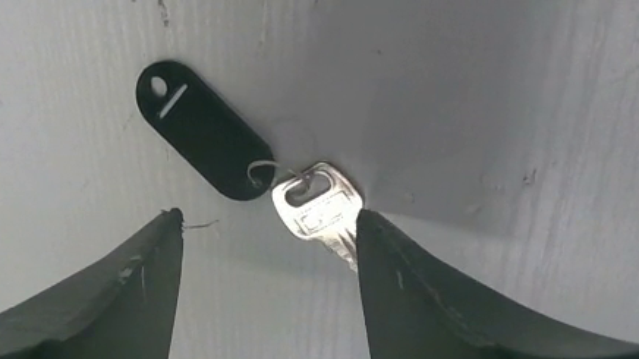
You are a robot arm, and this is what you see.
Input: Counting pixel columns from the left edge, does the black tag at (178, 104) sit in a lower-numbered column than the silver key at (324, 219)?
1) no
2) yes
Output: 2)
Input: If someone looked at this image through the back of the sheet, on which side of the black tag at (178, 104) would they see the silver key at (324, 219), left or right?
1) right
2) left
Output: 2)
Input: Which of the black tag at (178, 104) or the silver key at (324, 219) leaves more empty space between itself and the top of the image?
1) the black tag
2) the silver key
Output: 2)
